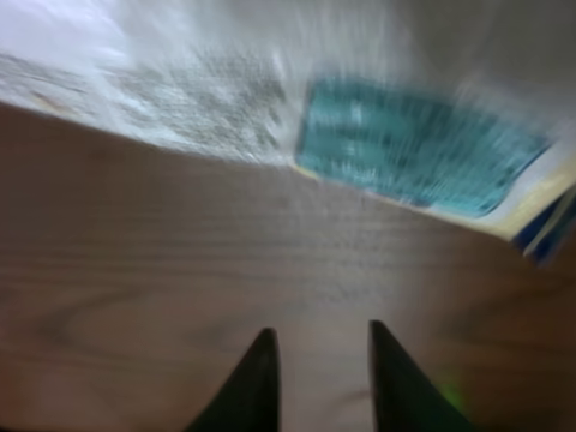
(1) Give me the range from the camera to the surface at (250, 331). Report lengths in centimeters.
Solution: roughly 21.8 cm
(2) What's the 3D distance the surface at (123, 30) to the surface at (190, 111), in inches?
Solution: roughly 1.2 in
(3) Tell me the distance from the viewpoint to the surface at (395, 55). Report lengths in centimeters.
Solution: roughly 11.6 cm
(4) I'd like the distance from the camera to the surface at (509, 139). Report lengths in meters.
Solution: roughly 0.126 m
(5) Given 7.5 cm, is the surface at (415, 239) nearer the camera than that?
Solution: no
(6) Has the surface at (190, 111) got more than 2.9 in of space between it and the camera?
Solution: yes
